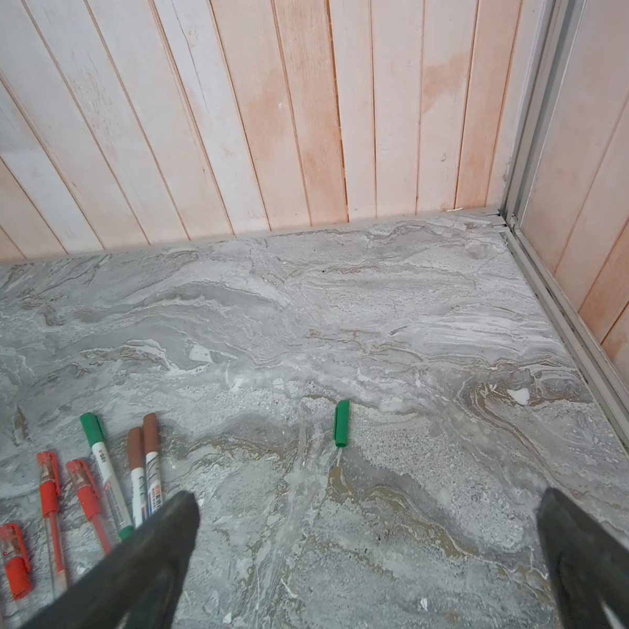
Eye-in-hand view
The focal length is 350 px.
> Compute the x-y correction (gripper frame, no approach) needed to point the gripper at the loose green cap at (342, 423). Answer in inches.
left 0.8 / down 6.2
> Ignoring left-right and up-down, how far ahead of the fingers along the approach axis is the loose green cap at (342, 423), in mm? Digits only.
194
